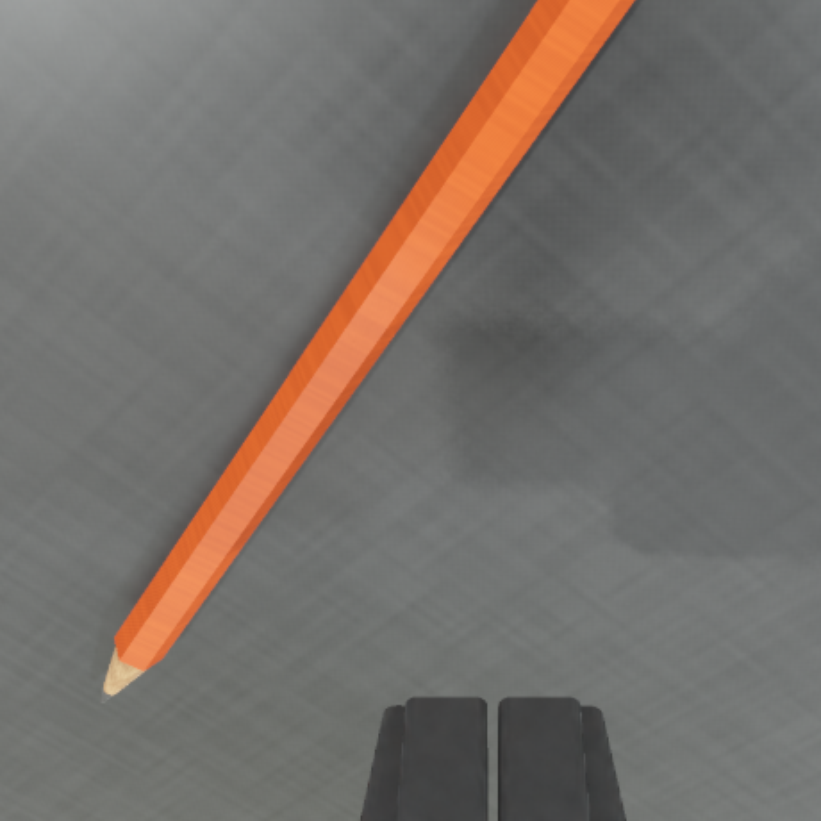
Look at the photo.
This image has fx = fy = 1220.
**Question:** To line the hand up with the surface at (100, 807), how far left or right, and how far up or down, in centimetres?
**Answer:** 6.2 cm left, 6.5 cm down.

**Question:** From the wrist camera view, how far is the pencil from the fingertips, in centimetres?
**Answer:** 4.9 cm.

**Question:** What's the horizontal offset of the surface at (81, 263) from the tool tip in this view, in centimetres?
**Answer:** 4.5 cm left.

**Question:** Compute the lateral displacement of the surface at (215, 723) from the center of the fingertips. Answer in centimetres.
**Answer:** 4.1 cm left.

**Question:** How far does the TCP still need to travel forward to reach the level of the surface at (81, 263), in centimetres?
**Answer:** 4.0 cm.

